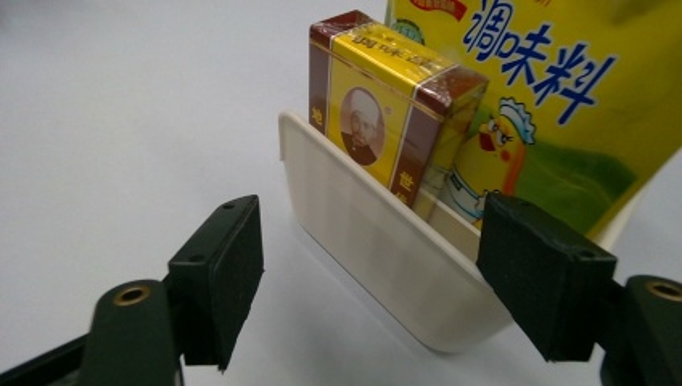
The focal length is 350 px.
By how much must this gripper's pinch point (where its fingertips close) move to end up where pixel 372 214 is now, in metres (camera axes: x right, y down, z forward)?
(0.004, 0.002, 0.024)

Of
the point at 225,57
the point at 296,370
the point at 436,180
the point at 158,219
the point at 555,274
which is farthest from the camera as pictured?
the point at 225,57

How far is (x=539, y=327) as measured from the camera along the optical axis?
0.072 m

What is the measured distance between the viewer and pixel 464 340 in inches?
5.78

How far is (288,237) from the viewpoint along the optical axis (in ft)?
0.702

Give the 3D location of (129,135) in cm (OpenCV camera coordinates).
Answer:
(-15.5, -4.2, 25.6)

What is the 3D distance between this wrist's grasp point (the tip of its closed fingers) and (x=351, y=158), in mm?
36

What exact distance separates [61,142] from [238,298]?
0.810 ft

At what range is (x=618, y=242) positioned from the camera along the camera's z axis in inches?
9.37

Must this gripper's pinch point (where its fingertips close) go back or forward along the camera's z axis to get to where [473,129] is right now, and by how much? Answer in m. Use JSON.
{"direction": "forward", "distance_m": 0.023}

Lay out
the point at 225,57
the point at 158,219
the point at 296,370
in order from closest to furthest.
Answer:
the point at 296,370 → the point at 158,219 → the point at 225,57

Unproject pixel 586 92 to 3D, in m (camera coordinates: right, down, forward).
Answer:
(0.070, -0.029, 0.099)

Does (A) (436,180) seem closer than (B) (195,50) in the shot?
Yes

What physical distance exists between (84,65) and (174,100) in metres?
0.097

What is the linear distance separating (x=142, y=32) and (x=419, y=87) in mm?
354

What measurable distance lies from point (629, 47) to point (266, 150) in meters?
0.215

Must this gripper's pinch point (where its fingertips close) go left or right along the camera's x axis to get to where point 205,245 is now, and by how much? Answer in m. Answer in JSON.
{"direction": "left", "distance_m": 0.037}

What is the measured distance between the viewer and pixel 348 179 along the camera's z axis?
137 millimetres

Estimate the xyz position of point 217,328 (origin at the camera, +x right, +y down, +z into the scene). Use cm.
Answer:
(-2.4, 2.7, 6.8)

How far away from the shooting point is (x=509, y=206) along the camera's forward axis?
0.282ft

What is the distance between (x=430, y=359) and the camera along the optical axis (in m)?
0.175

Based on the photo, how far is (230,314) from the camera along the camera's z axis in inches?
2.94

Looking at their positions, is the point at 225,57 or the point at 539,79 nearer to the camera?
the point at 539,79

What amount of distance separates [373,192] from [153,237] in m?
0.147

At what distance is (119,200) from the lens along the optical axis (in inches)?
8.63

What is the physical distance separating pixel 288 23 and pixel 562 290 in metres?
0.399

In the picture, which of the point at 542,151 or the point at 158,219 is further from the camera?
the point at 158,219
